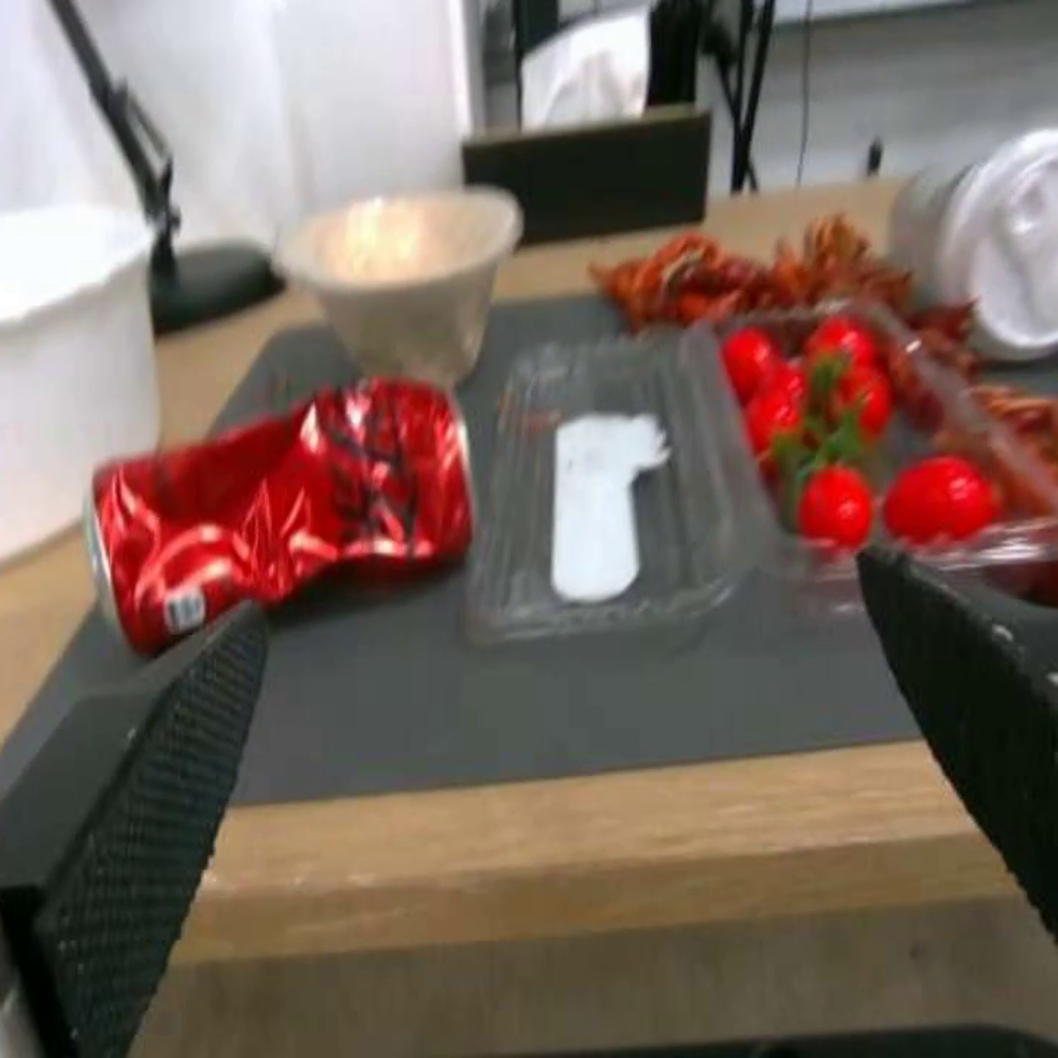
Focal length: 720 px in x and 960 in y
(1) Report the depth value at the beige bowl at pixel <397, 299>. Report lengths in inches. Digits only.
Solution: 14
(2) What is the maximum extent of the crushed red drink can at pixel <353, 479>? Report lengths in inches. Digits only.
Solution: 5
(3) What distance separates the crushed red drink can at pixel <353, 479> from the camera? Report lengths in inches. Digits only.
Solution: 11
